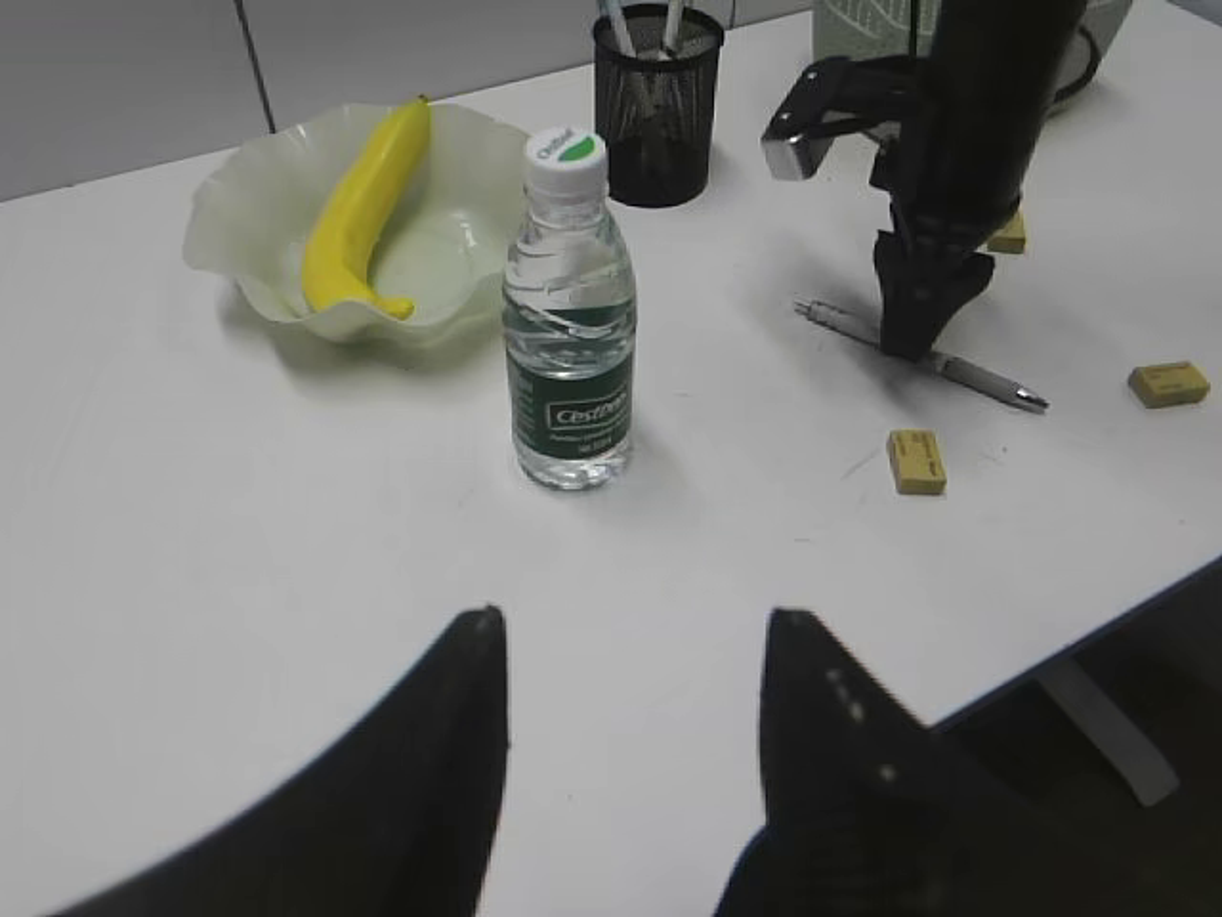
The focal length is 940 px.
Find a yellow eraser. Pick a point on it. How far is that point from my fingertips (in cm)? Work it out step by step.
Where the fingertips would meet: pixel (629, 669), depth ≈ 12.0 cm
Yellow eraser: pixel (919, 469), depth ≈ 45.7 cm
Ahead = object depth - fingertip depth = 45.7 - 12.0 = 33.7 cm
Right of the fingertips ≈ 14.7 cm
Down from the fingertips ≈ -0.9 cm
Straight-line distance = √(ahead² + right² + down²) = √(33.7² + 14.7² + (-0.9)²) = 36.8 cm
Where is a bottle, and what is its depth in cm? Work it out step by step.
Pixel: (569, 287)
Edge pixels: (505, 308), (634, 308)
Size in the image = 634 - 505 = 129 px
True size ≈ 5.4 cm
Depth = focal length × true size / size in the image = 940 × 5.4 / 129 = 39.3 cm
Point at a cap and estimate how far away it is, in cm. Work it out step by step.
Pixel: (566, 157)
Edge pixels: (526, 165), (606, 165)
Size in the image = 606 - 526 = 80 px
True size ≈ 3.0 cm
Depth = focal length × true size / size in the image = 940 × 3.0 / 80 = 35.2 cm
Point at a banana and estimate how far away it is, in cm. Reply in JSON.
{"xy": [358, 209], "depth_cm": 55.7}
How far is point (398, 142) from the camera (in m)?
0.584
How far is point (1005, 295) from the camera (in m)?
0.565
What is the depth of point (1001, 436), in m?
0.486
